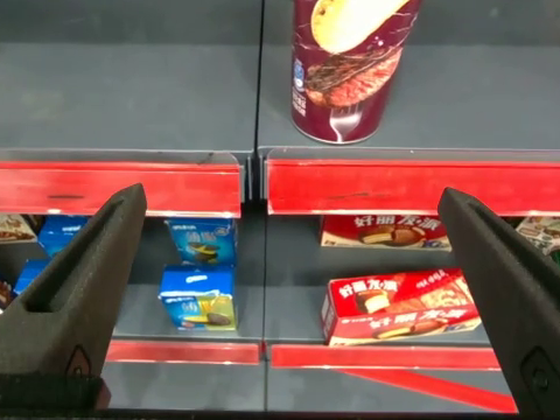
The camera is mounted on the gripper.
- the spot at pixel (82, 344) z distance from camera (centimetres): 7.8
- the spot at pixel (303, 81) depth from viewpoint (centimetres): 24.0
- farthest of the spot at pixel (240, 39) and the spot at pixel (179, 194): spot at pixel (240, 39)
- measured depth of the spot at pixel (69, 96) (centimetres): 29.4
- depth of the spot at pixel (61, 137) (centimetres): 26.8
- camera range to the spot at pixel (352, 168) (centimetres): 26.0
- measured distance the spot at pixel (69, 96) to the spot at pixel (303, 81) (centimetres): 18.9
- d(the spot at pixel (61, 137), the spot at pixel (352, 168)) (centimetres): 20.8
